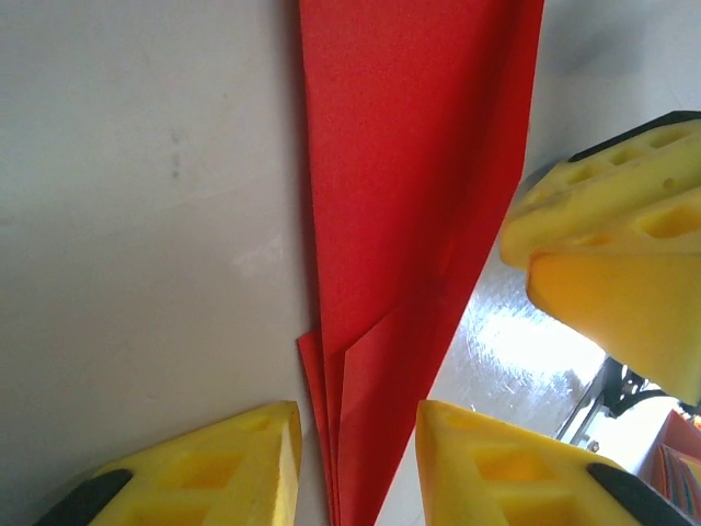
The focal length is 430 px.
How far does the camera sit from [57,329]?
61 millimetres

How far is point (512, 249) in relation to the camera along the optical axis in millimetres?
125

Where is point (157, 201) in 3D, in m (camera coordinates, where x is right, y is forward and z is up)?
(-0.030, 0.066, 0.010)

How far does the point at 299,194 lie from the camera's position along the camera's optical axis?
0.08m

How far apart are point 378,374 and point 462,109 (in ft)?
0.23

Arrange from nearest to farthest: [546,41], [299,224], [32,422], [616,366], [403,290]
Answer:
[32,422]
[299,224]
[403,290]
[546,41]
[616,366]

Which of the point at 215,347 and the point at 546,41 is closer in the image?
the point at 215,347

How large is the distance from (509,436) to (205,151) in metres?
0.07

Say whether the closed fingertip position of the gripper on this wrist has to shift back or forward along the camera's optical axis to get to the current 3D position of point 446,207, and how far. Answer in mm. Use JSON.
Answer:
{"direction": "forward", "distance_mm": 21}

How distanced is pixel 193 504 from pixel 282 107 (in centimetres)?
6.4

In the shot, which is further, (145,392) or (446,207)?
(446,207)

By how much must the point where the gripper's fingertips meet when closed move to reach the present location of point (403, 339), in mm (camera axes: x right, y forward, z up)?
(12, 20, 15)

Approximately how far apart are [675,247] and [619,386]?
29.3 cm

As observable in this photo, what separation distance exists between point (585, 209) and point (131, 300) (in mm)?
113

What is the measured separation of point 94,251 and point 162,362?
0.074 ft

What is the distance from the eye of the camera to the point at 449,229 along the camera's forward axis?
11.8 centimetres

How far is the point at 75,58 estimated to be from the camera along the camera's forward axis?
55 mm

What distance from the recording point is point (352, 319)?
0.329 ft

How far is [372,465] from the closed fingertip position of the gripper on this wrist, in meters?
0.03

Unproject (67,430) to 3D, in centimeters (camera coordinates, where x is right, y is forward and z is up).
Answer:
(-4.4, 6.6, -2.6)

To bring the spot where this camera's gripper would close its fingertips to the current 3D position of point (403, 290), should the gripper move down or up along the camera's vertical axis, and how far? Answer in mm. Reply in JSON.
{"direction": "up", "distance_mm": 28}

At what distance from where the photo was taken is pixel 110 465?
0.07 m

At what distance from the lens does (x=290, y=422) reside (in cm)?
8.3

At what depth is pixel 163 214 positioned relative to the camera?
0.222ft

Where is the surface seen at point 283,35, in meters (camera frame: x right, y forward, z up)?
(-0.012, 0.073, 0.039)

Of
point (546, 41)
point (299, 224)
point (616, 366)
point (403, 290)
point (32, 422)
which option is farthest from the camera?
point (616, 366)
